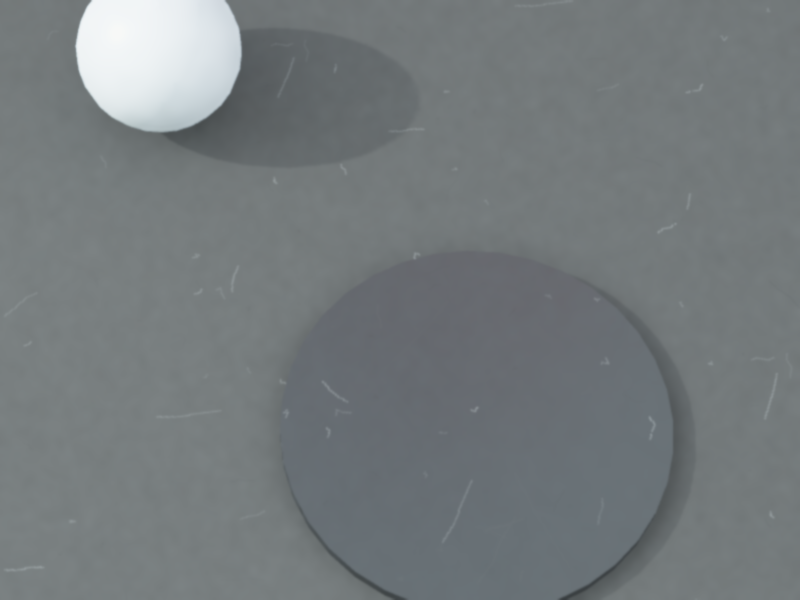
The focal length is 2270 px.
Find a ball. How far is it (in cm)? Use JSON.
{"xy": [159, 59], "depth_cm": 57.5}
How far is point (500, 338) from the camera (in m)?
0.580
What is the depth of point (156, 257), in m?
0.592
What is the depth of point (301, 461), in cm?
56.3
